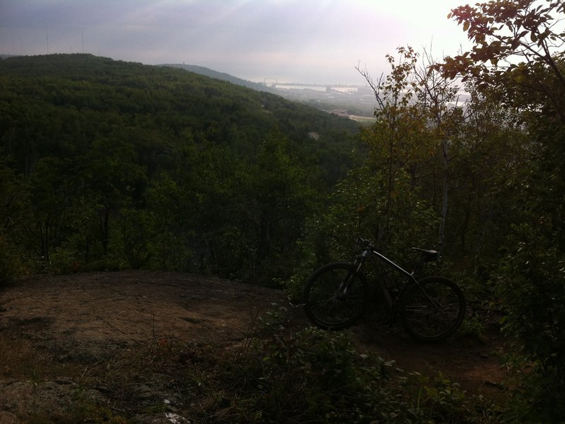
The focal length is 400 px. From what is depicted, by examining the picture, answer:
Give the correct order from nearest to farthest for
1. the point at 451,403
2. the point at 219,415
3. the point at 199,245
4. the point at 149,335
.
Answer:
the point at 219,415 → the point at 451,403 → the point at 149,335 → the point at 199,245

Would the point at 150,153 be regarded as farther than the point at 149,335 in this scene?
Yes

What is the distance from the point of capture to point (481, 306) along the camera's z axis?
5539 millimetres

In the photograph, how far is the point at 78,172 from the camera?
1687cm

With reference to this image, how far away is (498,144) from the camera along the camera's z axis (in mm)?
10008

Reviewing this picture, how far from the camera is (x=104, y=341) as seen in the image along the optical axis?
3.76m

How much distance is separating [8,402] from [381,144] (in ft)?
15.3

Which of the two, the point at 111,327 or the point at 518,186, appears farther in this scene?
the point at 111,327

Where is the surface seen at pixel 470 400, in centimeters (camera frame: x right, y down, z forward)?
(157, 158, 332)

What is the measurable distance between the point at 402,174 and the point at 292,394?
12.1ft

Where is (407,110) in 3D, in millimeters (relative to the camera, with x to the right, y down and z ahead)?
(1706, -1383, 5406)

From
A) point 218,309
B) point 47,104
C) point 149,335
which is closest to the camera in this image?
point 149,335

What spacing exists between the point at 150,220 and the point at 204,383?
16236mm

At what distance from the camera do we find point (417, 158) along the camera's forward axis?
231 inches

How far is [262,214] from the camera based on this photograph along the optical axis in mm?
18797

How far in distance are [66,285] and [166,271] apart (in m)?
1.67

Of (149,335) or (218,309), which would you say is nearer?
(149,335)

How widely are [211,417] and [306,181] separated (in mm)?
24335

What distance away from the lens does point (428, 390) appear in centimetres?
313

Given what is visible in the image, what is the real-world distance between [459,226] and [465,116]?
560cm

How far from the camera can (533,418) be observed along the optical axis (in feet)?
7.42

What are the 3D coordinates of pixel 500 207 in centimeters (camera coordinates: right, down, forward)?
(658, -13, 1196)

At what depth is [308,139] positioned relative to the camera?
172 feet
